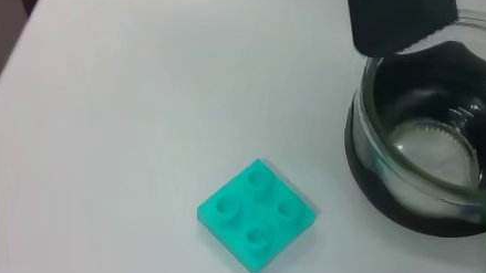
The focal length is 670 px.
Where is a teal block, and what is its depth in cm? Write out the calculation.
Position in the image: (255, 214)
Edges: (227, 183), (285, 247)
Size in pixels = sqrt((285 - 227)^2 + (247 - 183)^2) = 86 px
Real size ≈ 3.1 cm
Distance = focal length * real size / size in pixels = 670 * 3.1 / 86 = 24.2 cm
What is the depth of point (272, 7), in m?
0.293
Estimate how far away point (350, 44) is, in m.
0.288
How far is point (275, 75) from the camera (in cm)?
27.7
